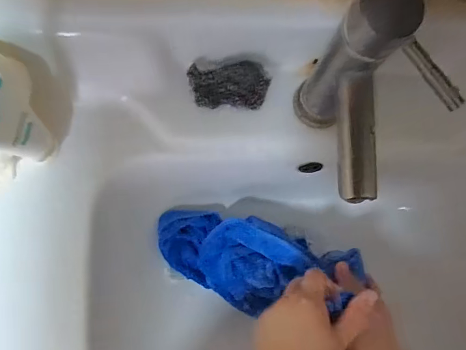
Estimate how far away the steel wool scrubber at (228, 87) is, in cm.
40.5
